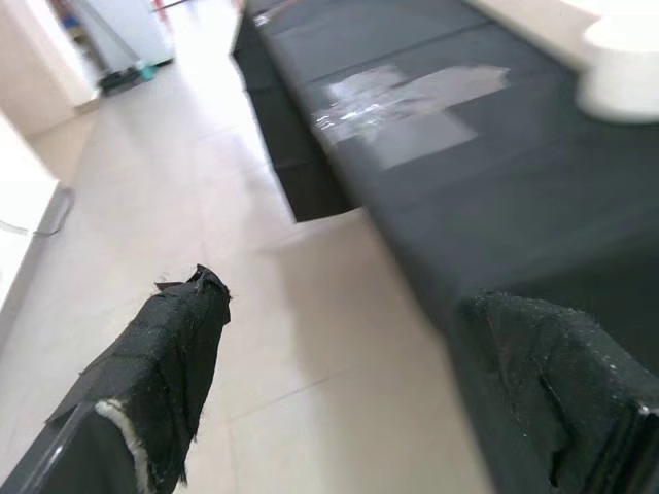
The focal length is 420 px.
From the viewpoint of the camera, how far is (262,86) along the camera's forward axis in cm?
91.3

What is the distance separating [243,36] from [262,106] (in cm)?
17.2

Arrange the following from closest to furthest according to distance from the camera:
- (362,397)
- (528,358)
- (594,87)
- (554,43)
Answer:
1. (528,358)
2. (594,87)
3. (554,43)
4. (362,397)

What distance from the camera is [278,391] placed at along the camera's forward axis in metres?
0.93

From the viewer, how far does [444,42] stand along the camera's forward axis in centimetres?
35.3

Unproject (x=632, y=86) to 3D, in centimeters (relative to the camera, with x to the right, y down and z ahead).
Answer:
(16.1, -8.6, 22.8)

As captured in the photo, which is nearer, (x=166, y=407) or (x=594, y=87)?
(x=166, y=407)

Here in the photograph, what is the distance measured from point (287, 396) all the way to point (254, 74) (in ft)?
2.29

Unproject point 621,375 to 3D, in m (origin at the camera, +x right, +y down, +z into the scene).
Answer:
(0.042, 0.019, 0.062)

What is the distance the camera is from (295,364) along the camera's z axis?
973mm

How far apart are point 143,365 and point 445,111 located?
0.25m

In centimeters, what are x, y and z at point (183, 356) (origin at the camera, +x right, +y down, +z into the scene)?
(-2.7, 2.0, 7.4)

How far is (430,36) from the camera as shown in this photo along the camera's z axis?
0.37 metres

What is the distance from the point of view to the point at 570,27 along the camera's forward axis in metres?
0.29

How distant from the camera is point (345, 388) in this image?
2.939 ft

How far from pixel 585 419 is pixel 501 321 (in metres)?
0.03

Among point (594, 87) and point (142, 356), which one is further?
point (594, 87)

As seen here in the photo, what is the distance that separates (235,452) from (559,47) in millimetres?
872

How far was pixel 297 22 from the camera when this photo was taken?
526 mm

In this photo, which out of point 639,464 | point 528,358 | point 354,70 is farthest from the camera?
point 354,70

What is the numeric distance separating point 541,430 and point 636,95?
8.92 inches

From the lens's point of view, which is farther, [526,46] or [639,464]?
[526,46]

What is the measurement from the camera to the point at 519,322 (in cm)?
8.3
